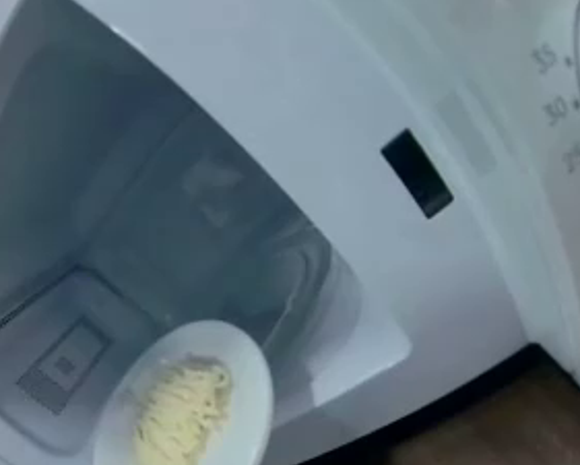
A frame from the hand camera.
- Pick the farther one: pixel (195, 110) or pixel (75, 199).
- pixel (195, 110)
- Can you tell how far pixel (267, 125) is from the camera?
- 8.4 centimeters
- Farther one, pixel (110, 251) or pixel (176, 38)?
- pixel (110, 251)
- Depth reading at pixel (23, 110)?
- 10.3 centimeters
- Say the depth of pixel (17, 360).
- 20.7 centimeters
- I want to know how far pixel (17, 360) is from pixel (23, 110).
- 24.9 centimeters
